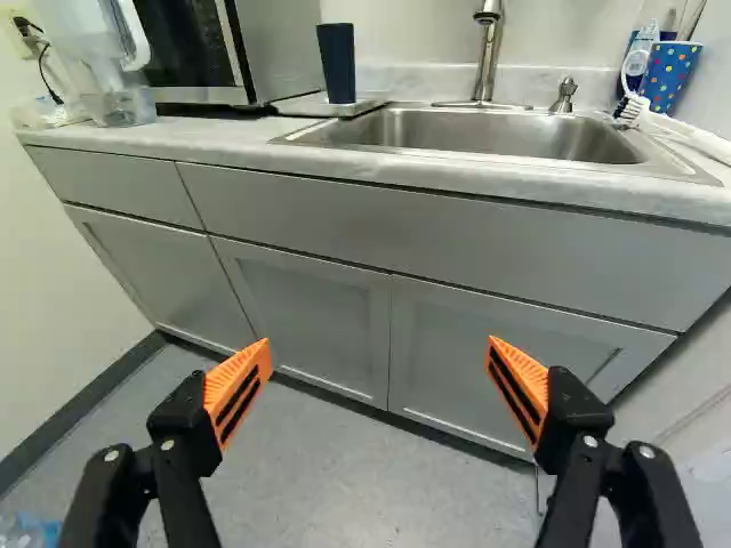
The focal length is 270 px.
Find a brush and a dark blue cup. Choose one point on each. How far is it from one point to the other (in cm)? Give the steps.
Brush: at (634, 107), depth ≈ 48.4 cm
Dark blue cup: at (337, 64), depth ≈ 64.5 cm
Difference across the image ≈ 59.9 cm
Depth difference = 64.5 - 48.4 = 16.1 cm
Distance = √(difference across the image² + depth difference²) = √(59.9² + 16.1²) = 62.0 cm
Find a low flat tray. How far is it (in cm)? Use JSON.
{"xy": [300, 105], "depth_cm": 67.7}
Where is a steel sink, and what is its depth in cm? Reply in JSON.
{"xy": [515, 135], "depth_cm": 69.7}
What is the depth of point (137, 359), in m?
1.110
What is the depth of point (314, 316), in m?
0.704
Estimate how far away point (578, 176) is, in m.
0.328
